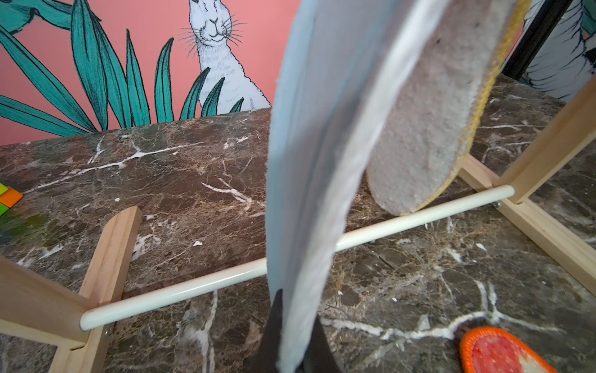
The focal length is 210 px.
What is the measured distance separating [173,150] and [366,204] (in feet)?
0.970

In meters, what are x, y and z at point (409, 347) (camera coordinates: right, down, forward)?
(0.089, 0.118, 0.159)

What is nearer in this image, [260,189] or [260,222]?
[260,222]

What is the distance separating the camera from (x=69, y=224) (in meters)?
0.243

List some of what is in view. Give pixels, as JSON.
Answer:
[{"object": "blue-grey insole", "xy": [309, 161]}]

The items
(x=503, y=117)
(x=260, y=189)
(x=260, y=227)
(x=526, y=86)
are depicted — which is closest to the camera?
(x=260, y=227)

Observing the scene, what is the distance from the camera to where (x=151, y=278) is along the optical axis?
0.199 m

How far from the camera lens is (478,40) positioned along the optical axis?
8.9cm

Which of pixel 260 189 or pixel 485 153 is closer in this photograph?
pixel 260 189

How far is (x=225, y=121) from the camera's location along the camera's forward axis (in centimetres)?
37.9

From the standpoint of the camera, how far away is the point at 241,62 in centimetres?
38.5

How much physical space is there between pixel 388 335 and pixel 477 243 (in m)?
0.133

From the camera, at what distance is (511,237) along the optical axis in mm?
214

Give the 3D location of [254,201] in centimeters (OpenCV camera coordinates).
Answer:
(-4.7, 2.4, 25.7)

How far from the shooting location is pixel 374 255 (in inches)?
8.15

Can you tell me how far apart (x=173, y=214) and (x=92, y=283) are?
8.7cm

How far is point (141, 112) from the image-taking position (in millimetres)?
399

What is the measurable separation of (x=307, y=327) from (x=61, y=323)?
0.187 meters
